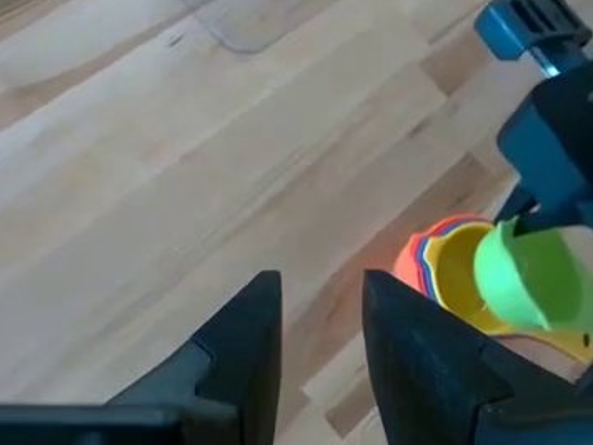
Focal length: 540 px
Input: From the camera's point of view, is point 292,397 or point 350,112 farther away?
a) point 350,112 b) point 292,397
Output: a) point 350,112
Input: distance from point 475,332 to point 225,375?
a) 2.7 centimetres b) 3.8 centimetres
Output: b) 3.8 centimetres
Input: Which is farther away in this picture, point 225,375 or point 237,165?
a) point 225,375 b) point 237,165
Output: b) point 237,165
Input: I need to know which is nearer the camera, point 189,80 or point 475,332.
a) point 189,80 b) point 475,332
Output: b) point 475,332
